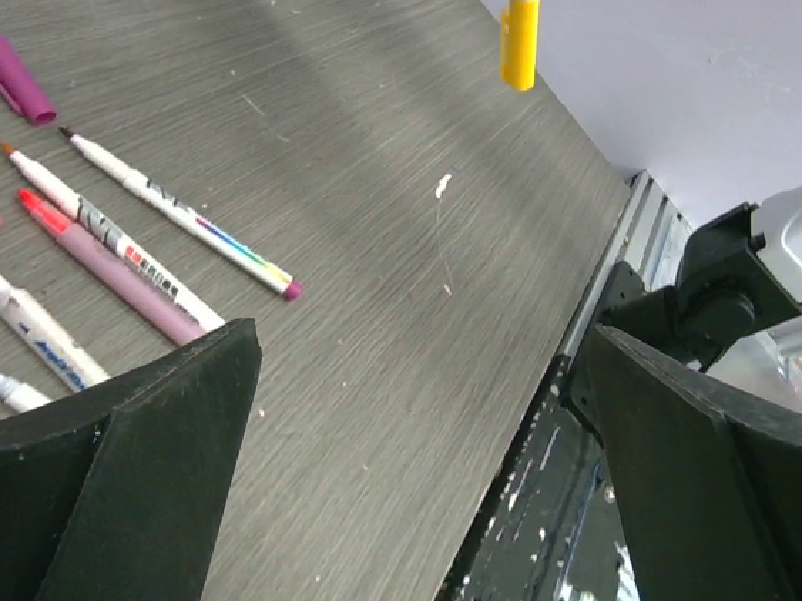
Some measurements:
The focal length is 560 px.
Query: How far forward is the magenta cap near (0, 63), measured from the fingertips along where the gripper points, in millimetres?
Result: 148 millimetres.
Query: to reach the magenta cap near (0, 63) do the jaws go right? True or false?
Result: False.
